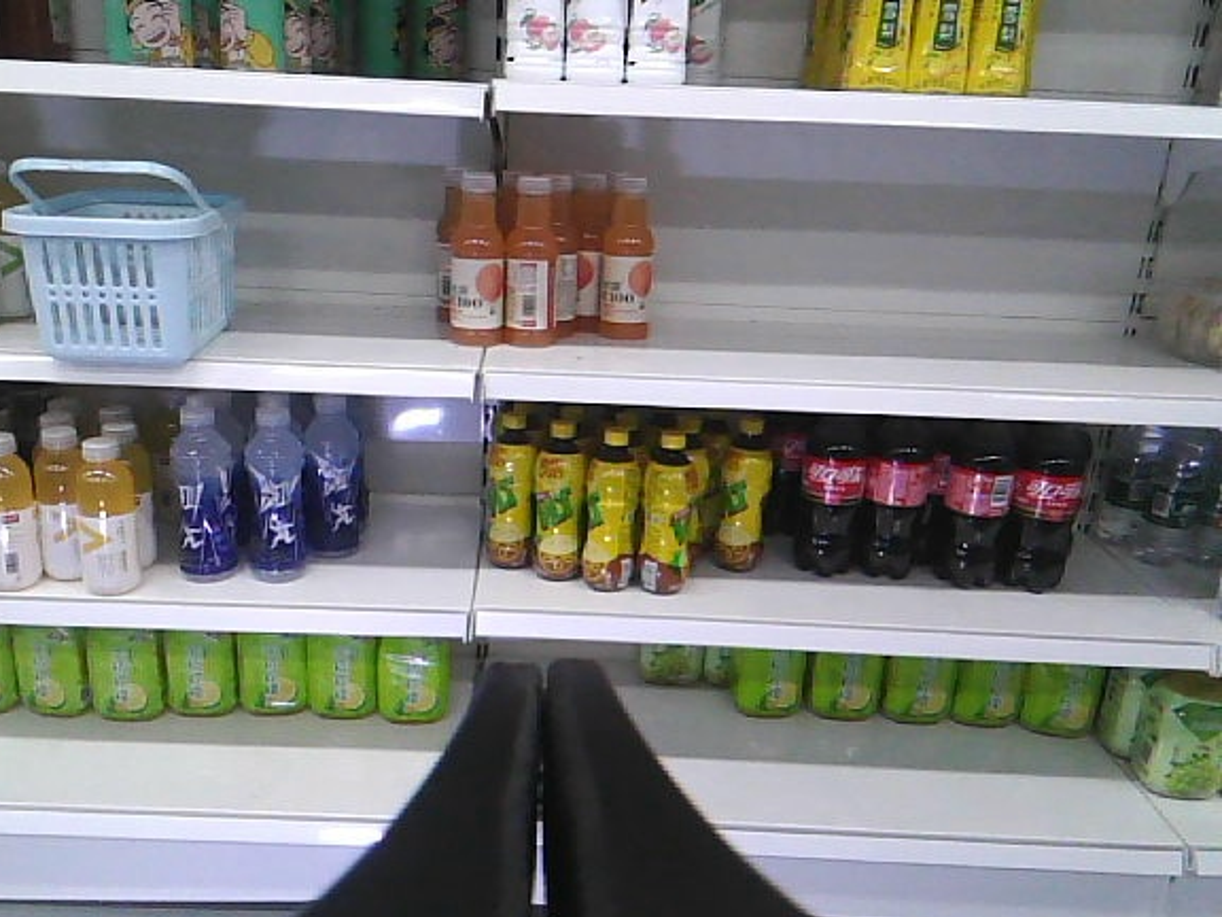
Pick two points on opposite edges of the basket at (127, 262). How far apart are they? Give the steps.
True size: about 24.1 cm
Edge pixels: (27, 260), (235, 266)
Size in pixels = sqrt((235 - 27)^2 + (266 - 260)^2) = 208 px
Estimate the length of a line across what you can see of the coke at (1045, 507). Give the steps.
True size: about 7.7 cm
Edge pixels: (1013, 500), (1075, 514)
Size in pixels = sqrt((1075 - 1013)^2 + (514 - 500)^2) = 64 px
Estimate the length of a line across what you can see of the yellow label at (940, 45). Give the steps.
True size: about 5.8 cm
Edge pixels: (914, 43), (969, 48)
Size in pixels = sqrt((969 - 914)^2 + (48 - 43)^2) = 55 px
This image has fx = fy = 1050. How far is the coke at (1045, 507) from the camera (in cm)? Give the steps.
Depth = focal length * true size / size in pixels = 1050 * 7.7 / 64 = 126.3 cm
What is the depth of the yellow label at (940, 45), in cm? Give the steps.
Depth = focal length * true size / size in pixels = 1050 * 5.8 / 55 = 110.7 cm
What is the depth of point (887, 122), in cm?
105.5
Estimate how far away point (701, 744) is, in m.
1.279
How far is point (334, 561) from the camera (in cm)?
120.3
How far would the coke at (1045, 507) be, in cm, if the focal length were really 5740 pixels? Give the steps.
Depth = focal length * true size / size in pixels = 5740 * 7.7 / 64 = 690.6 cm
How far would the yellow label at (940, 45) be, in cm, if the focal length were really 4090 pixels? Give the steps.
Depth = focal length * true size / size in pixels = 4090 * 5.8 / 55 = 431.3 cm
